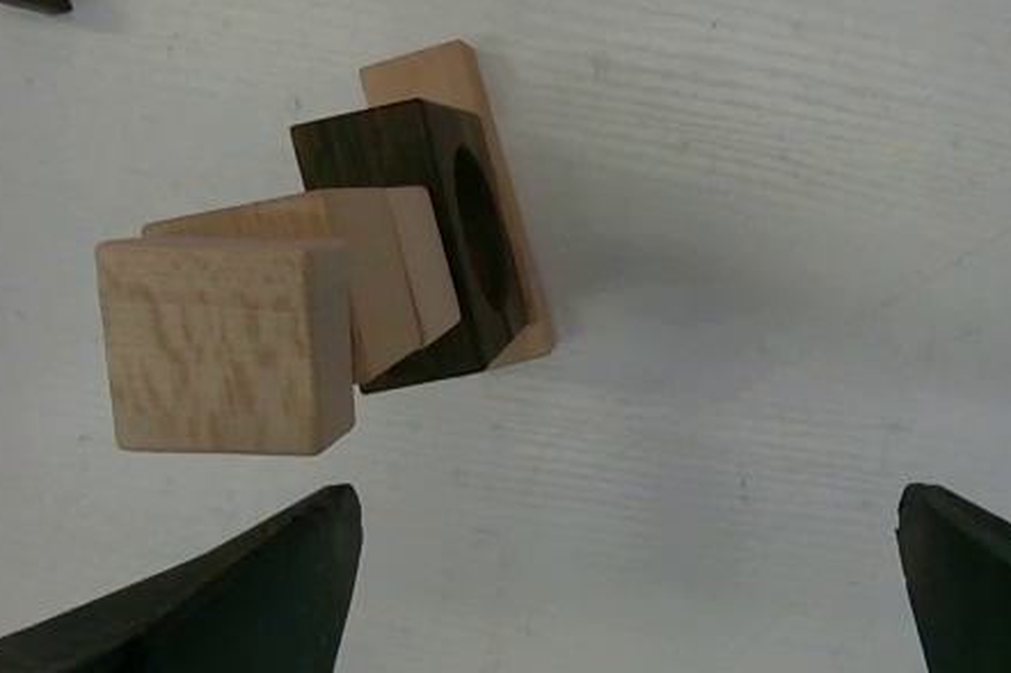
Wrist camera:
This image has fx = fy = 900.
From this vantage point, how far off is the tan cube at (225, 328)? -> 12.0 cm.
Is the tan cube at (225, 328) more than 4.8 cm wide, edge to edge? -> No.
